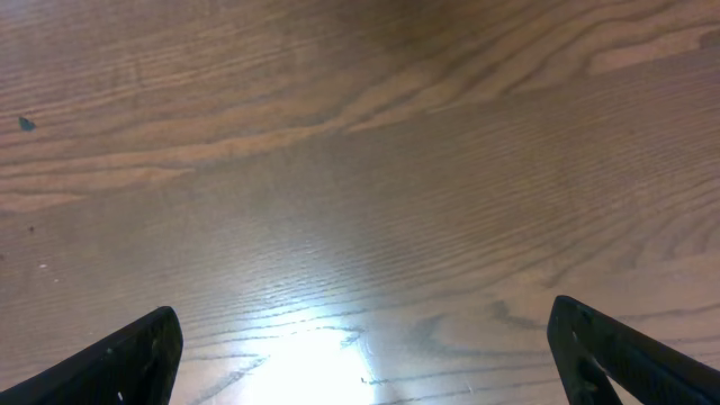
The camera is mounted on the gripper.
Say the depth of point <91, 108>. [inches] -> 12.9 inches
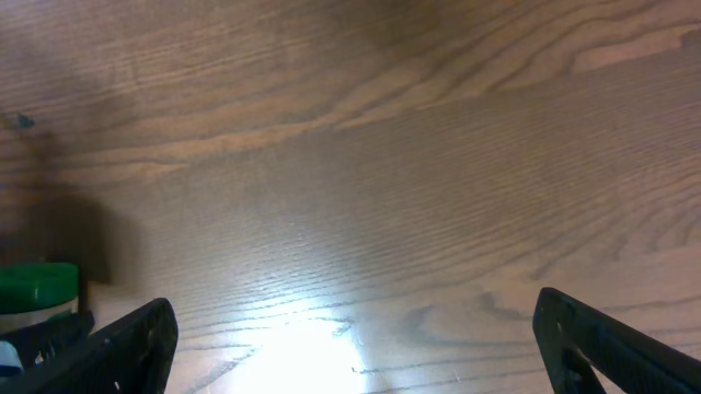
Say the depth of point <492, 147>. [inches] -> 12.9 inches
